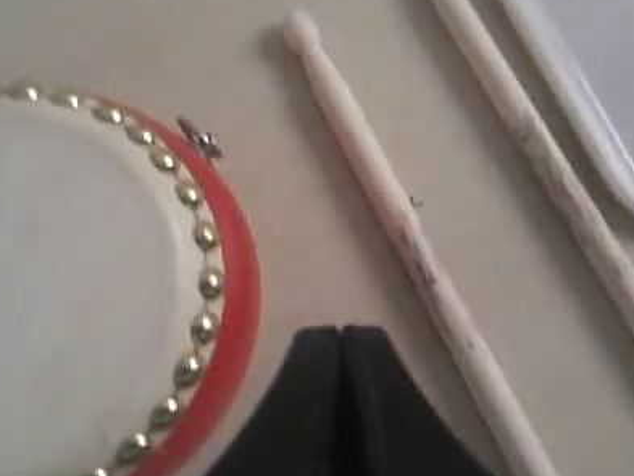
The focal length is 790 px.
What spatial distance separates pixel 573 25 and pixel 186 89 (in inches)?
6.69

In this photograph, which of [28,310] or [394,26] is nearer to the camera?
[28,310]

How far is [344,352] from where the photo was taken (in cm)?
10.6

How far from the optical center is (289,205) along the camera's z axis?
0.323 metres

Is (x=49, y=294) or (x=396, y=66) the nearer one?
(x=49, y=294)

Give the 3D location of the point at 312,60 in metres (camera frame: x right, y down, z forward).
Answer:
(-0.002, -0.076, 0.334)

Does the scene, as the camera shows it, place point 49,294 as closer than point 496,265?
Yes

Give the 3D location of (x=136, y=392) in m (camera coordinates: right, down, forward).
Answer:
(-0.046, 0.039, 0.208)

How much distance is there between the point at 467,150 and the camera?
330 mm

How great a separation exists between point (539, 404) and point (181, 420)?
0.157 meters

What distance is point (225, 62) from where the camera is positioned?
13.18 inches

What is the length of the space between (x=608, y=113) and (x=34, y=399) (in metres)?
0.250

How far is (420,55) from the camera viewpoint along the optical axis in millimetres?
337

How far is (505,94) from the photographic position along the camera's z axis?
331 millimetres

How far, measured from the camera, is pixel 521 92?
329 millimetres

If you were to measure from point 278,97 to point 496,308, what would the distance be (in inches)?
4.91

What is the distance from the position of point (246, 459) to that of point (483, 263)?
0.822 ft

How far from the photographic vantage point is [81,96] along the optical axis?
0.222 metres

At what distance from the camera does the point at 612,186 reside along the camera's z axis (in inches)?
12.79

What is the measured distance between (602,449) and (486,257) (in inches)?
3.30

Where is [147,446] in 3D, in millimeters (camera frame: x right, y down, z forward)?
(-42, 51, 204)
